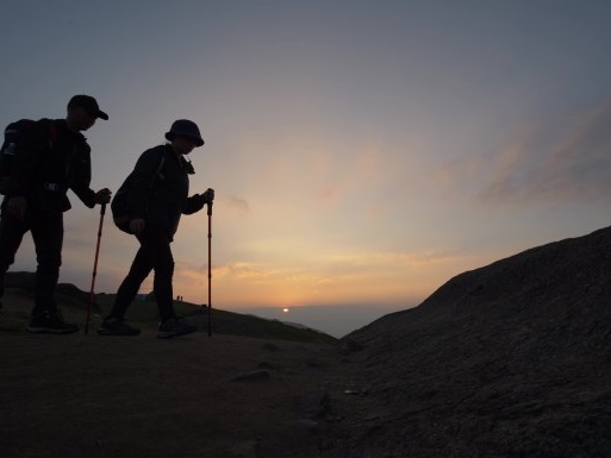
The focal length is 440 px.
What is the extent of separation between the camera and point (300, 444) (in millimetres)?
2675

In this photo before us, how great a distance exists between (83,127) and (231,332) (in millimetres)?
4961

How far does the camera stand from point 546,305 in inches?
168

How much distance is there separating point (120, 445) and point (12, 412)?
2.75 feet

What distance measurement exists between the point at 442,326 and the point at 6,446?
454 centimetres

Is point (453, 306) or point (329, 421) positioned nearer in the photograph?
point (329, 421)

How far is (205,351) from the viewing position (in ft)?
16.4

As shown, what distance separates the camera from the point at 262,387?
3.83 metres

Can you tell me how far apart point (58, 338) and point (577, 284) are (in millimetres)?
5587

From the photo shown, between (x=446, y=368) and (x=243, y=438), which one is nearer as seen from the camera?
(x=243, y=438)

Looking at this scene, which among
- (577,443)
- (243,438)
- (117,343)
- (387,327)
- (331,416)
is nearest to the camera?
(577,443)

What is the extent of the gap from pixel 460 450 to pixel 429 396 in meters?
0.99

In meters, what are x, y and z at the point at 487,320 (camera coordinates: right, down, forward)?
(1.98, 1.00, 4.80)

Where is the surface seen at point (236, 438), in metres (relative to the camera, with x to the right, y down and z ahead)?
(-0.41, 1.25, 2.63)

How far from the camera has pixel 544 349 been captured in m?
3.27

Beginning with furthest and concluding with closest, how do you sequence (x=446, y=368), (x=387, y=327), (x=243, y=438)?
(x=387, y=327)
(x=446, y=368)
(x=243, y=438)

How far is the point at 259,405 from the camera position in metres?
3.29

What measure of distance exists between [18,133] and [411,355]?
5.41 meters

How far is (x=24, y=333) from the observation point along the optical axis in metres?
5.36

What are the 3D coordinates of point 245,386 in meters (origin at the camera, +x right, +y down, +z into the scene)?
(-0.51, 1.34, 3.77)

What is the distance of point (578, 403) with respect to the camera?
86.3 inches

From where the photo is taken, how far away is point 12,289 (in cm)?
1293

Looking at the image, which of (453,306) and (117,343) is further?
(453,306)
